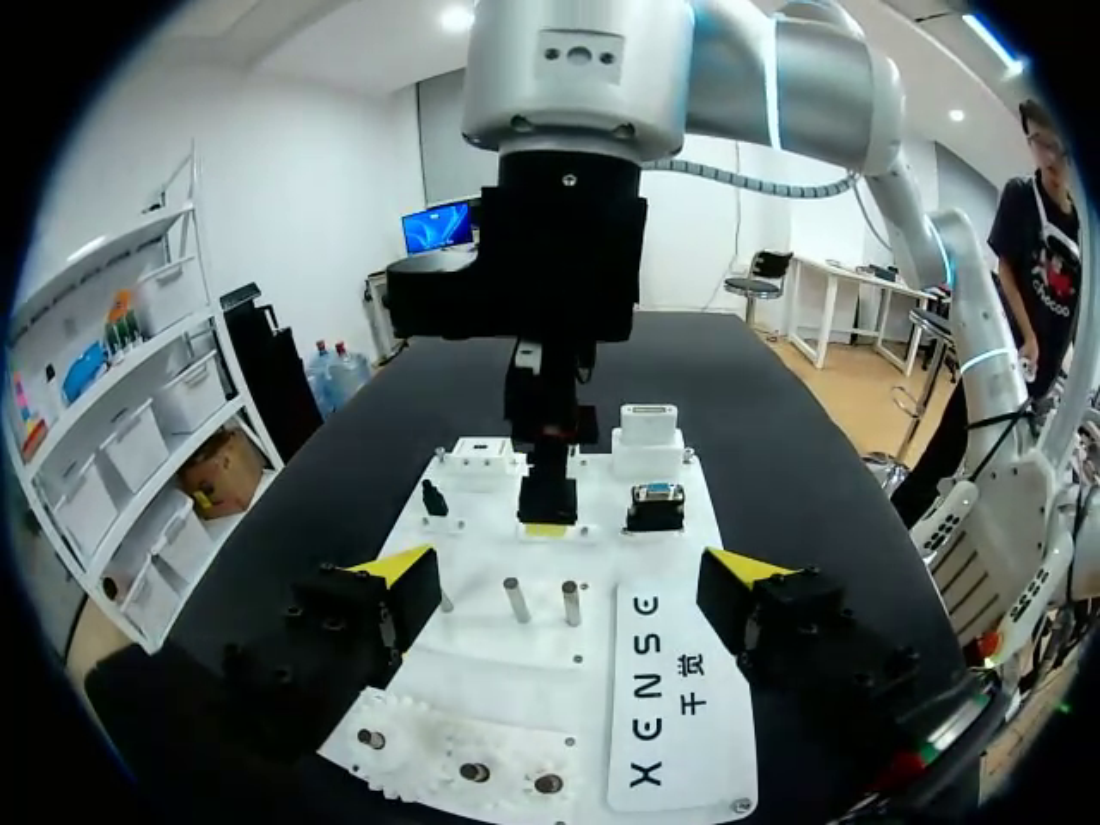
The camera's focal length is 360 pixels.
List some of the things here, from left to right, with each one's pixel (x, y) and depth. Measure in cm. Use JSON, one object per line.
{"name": "computer monitor", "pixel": [446, 226], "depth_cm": 253.6}
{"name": "metal peg", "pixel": [511, 586], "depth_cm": 16.8}
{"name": "metal peg", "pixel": [569, 588], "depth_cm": 16.6}
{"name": "white connector block", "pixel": [641, 425], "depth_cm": 28.2}
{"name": "black office chair", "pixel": [767, 268], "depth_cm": 171.3}

